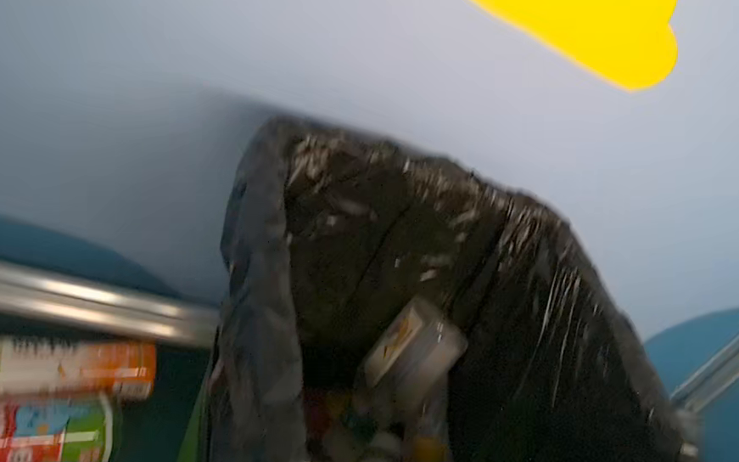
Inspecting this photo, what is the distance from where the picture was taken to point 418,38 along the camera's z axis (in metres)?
0.49

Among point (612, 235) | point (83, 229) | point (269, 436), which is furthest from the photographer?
point (612, 235)

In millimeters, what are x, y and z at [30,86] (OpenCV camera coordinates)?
(-265, -108, 506)

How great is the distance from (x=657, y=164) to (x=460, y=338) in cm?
29.1

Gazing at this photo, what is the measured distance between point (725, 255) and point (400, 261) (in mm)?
494

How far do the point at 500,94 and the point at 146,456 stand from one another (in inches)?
18.81

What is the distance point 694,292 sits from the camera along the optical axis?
748mm

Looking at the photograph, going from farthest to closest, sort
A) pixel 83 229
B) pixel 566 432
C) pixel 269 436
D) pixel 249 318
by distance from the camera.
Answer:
pixel 83 229 > pixel 566 432 > pixel 249 318 > pixel 269 436

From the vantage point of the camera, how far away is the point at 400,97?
1.730ft

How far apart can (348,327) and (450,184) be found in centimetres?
17.1

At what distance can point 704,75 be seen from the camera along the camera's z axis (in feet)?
1.73

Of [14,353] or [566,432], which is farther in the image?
[14,353]

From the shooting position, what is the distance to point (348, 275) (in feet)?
1.64

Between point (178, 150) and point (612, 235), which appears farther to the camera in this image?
point (612, 235)

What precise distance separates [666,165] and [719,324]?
34.9 cm

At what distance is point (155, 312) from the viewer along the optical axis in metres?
0.62

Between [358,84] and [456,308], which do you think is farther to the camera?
[456,308]

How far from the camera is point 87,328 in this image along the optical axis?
64.2 centimetres

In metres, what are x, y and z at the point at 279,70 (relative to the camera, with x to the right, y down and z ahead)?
(-0.072, -0.126, 0.504)

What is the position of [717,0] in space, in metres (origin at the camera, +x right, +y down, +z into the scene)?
(0.317, -0.195, 0.476)

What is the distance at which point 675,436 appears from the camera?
14.01 inches

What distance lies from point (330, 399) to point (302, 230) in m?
0.22

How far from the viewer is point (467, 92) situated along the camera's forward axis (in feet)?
1.73
